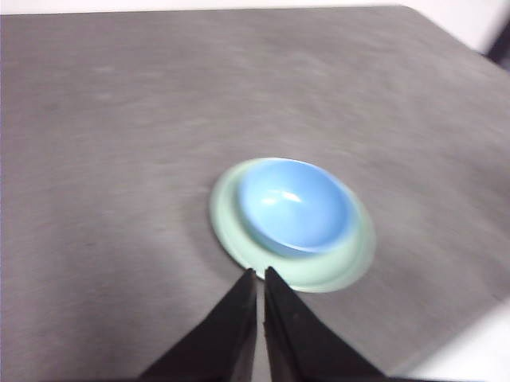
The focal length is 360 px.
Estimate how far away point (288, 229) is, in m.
0.46
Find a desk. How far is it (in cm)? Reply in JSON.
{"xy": [104, 158], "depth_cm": 47.9}
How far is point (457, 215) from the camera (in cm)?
55.2
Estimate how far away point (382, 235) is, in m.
0.49
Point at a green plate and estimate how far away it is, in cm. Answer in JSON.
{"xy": [232, 231], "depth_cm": 44.4}
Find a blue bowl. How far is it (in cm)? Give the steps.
Location: (292, 206)
Edges: (239, 207), (353, 207)
Size in the image = 353 − 239 = 114 px
Real size ≈ 14.4 cm
Depth = focal length × real size ÷ size in the image = 360 × 14.4 ÷ 114 = 45.5 cm
